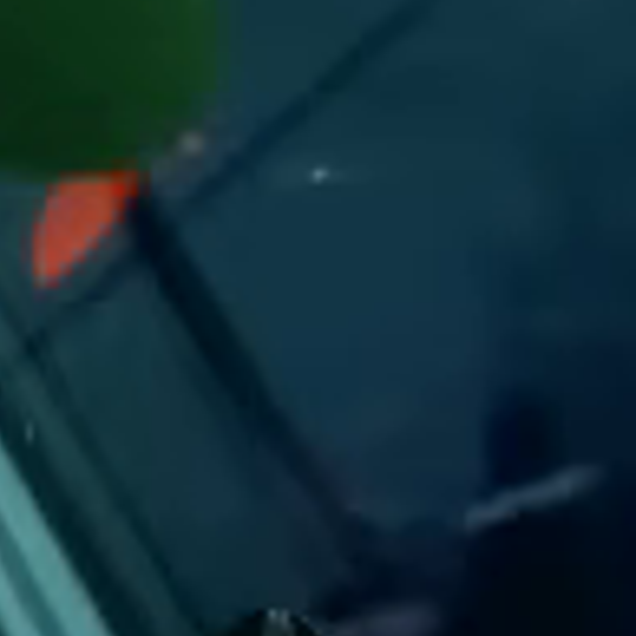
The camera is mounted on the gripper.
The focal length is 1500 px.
larger camera distance the surface at (42, 265) or the surface at (632, 272) ... the surface at (42, 265)
d(the surface at (632, 272), the surface at (186, 396)) ... 17.5 centimeters
range the surface at (42, 265) to the surface at (9, 613) ... 16.2 centimeters
distance camera to the surface at (9, 613) ... 56.9 centimeters
